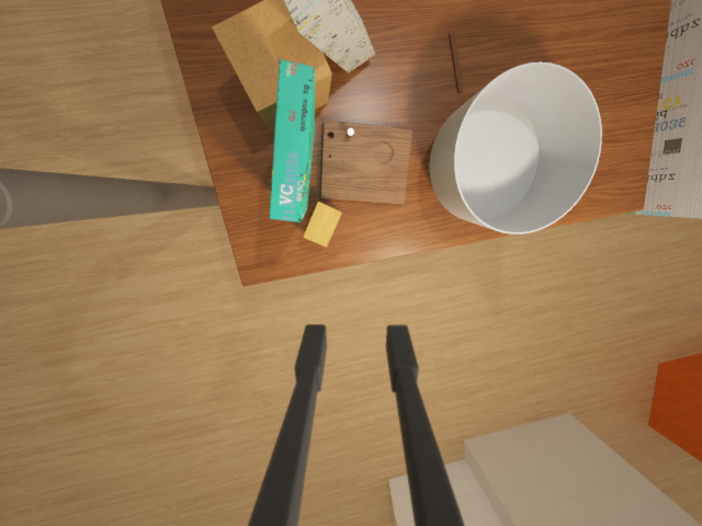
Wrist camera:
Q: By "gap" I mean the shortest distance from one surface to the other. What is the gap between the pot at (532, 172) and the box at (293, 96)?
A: 19.0 cm.
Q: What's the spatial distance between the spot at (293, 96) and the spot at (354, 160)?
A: 22.5 cm.
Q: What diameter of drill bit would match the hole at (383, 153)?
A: 3.5 cm.
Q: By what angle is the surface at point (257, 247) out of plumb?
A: 90°.
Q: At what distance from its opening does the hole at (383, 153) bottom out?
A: 0.4 cm.
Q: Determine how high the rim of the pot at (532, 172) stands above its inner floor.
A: 10.0 cm.
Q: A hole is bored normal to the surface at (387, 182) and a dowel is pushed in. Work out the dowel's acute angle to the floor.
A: 90°.
